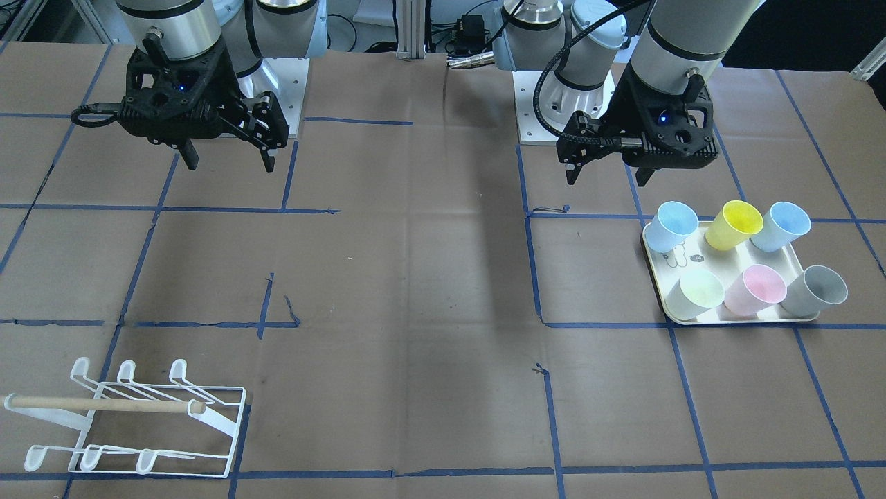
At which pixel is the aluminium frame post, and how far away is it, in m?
(411, 13), 1.087 m
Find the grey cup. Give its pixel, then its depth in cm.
(819, 287), 87.9 cm
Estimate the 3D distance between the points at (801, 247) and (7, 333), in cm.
147.3
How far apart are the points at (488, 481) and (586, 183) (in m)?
0.627
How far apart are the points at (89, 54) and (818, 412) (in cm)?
169.3
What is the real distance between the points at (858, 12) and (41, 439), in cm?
274.9
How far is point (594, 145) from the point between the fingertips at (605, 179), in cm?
7.7
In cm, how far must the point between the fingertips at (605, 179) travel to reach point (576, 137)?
10.9
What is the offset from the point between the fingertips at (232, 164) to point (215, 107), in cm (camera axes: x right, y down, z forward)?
3.3, -3.7, -11.3
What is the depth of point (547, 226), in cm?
97.6
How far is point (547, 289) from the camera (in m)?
0.903
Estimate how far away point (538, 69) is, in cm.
99.0
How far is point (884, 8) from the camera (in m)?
1.778
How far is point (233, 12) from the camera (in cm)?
89.4
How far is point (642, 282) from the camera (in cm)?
91.5
